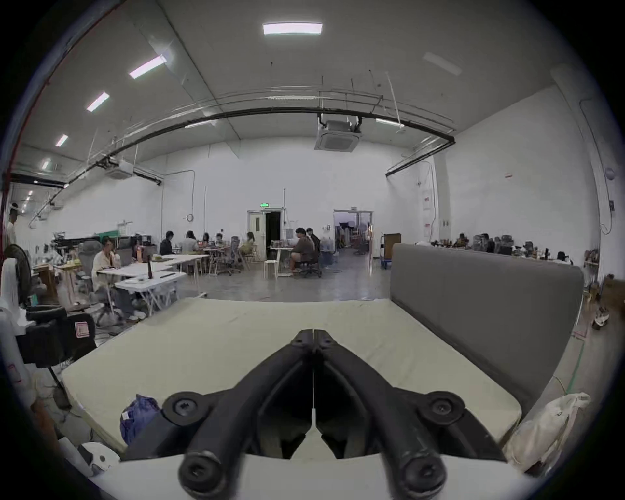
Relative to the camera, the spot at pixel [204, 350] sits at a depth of 77 cm.
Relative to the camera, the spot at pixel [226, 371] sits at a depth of 64 cm.
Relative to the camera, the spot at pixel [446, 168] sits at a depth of 623 cm.
